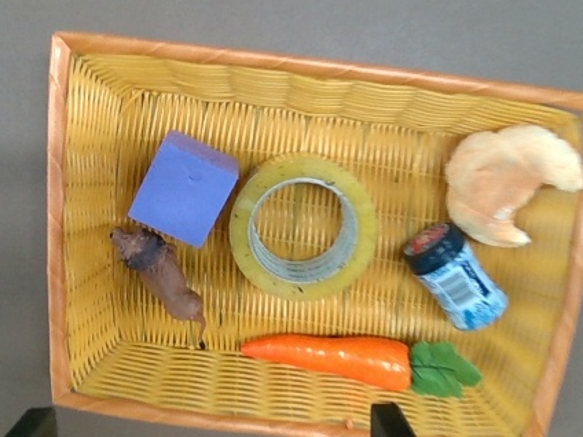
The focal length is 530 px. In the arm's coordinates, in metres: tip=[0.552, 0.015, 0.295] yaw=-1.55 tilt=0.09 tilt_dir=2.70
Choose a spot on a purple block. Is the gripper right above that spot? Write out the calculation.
Purple block: at (186, 188)
Spot straight below the gripper: (245, 236)
Offset right in the picture ≈ -0.041 m
Offset up in the picture ≈ 0.039 m
Picture right, in the arm's axes = (cos(yaw), sin(yaw)) = (cos(-1.55), sin(-1.55)) = (0.021, -1.000)
Picture up, in the arm's axes = (-sin(yaw), cos(yaw)) = (1.000, 0.021)
Move = offset right × picture right + offset up × picture up = -0.041 × (0.021, -1.000) + 0.039 × (1.000, 0.021) = (0.038, 0.042) m
Target = tip + move = (0.552, 0.015) + (0.038, 0.042) = (0.590, 0.057) m
Distance to move = √(0.038² + 0.042²) = 0.057 m
Lined up (within 0.02 m)? 0.057 ≥ 0.02, so no
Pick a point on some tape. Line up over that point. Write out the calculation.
Tape: at (303, 227)
Spot straight below the gripper: (245, 236)
Offset right in the picture ≈ 0.047 m
Offset up in the picture ≈ -0.004 m
Picture right, in the arm's axes = (cos(yaw), sin(yaw)) = (cos(-1.55), sin(-1.55)) = (0.021, -1.000)
Picture up, in the arm's axes = (-sin(yaw), cos(yaw)) = (1.000, 0.021)
Move = offset right × picture right + offset up × picture up = 0.047 × (0.021, -1.000) + (-0.004) × (1.000, 0.021) = (-0.003, -0.047) m
Target = tip + move = (0.552, 0.015) + (-0.003, -0.047) = (0.549, -0.032) m
Distance to move = √((-0.003)² + (-0.047)²) = 0.047 m
Lined up before the move (within 0.02 m)? 0.047 ≥ 0.02, so no
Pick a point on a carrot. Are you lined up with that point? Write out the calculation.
Carrot: at (338, 356)
Spot straight below the gripper: (245, 236)
Offset right in the picture ≈ 0.075 m
Offset up in the picture ≈ -0.110 m
Picture right, in the arm's axes = (cos(yaw), sin(yaw)) = (cos(-1.55), sin(-1.55)) = (0.021, -1.000)
Picture up, in the arm's axes = (-sin(yaw), cos(yaw)) = (1.000, 0.021)
Move = offset right × picture right + offset up × picture up = 0.075 × (0.021, -1.000) + (-0.110) × (1.000, 0.021) = (-0.108, -0.077) m
Target = tip + move = (0.552, 0.015) + (-0.108, -0.077) = (0.444, -0.062) m
Distance to move = √((-0.108)² + (-0.077)²) = 0.133 m
Lined up (within 0.02 m)? 0.133 ≥ 0.02, so no
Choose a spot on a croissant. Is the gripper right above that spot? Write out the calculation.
Croissant: at (509, 180)
Spot straight below the gripper: (245, 236)
Offset right in the picture ≈ 0.193 m
Offset up in the picture ≈ 0.040 m
Picture right, in the arm's axes = (cos(yaw), sin(yaw)) = (cos(-1.55), sin(-1.55)) = (0.021, -1.000)
Picture up, in the arm's axes = (-sin(yaw), cos(yaw)) = (1.000, 0.021)
Move = offset right × picture right + offset up × picture up = 0.193 × (0.021, -1.000) + 0.040 × (1.000, 0.021) = (0.044, -0.192) m
Target = tip + move = (0.552, 0.015) + (0.044, -0.192) = (0.596, -0.177) m
Distance to move = √(0.044² + (-0.192)²) = 0.197 m
Lined up (within 0.02 m)? 0.197 ≥ 0.02, so no
